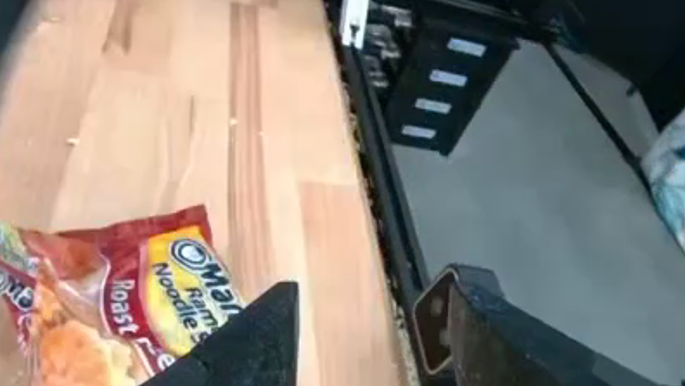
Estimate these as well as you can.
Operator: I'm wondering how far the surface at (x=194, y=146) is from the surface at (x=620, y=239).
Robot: Roughly 188.5 cm in a straight line.
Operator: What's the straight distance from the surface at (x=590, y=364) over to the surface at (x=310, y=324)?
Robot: Approximately 24.1 cm.
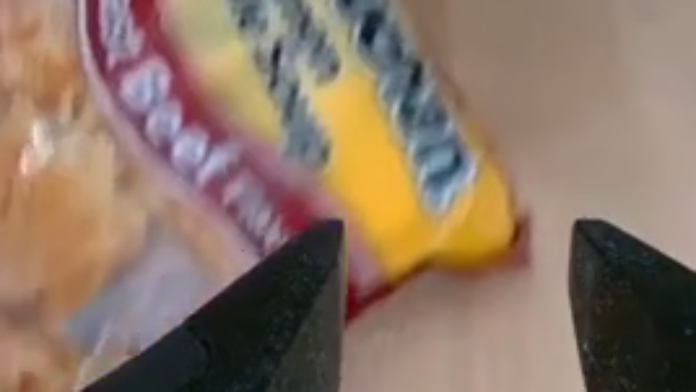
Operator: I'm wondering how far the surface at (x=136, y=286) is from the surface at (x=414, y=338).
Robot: Roughly 6.6 cm in a straight line.
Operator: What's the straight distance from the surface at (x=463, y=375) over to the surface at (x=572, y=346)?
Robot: Approximately 2.7 cm.
